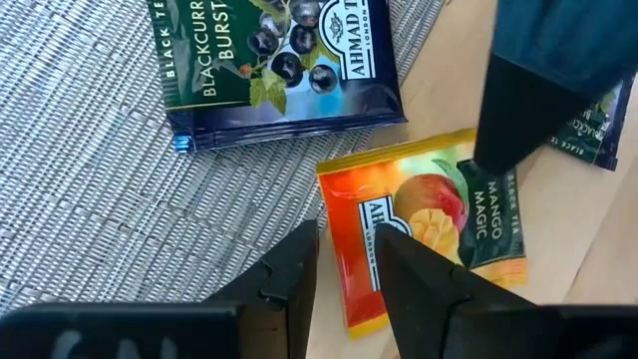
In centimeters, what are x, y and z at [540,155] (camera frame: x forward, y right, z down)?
(11.0, 7.6, -0.9)

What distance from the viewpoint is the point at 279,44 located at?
0.088m

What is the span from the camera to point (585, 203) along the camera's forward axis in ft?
0.408

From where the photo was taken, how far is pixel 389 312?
0.093 metres

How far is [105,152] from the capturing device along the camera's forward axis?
0.257 ft

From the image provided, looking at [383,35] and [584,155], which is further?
[584,155]

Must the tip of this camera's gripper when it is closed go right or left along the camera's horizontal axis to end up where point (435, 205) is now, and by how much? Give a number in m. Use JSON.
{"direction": "right", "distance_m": 0.027}

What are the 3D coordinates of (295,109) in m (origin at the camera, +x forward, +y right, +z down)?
(0.088, -0.007, -0.020)

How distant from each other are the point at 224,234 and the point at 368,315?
0.164 ft

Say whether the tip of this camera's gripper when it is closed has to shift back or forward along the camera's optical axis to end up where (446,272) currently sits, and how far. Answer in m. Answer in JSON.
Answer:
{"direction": "back", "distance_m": 0.039}

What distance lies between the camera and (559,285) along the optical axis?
12.2cm

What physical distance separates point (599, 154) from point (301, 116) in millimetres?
119

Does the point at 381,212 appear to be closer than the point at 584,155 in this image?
Yes

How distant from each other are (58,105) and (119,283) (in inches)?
1.80

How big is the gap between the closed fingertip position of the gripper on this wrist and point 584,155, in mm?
96

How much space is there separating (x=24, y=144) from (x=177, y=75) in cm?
3.8

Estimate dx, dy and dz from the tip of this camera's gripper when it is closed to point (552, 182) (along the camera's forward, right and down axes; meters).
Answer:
(0.007, 0.074, -0.019)

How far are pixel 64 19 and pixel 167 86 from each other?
0.026m

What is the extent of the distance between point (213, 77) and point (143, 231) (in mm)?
44

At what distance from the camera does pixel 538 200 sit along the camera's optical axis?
0.377 feet

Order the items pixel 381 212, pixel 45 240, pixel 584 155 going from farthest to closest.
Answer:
pixel 584 155 → pixel 381 212 → pixel 45 240

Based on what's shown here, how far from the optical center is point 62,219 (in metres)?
0.077

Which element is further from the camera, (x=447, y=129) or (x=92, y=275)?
(x=447, y=129)

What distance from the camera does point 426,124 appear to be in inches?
3.92

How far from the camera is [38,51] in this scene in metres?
0.073

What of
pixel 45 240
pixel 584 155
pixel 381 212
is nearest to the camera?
pixel 45 240

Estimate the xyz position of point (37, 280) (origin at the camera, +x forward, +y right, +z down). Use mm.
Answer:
(78, -69, 24)
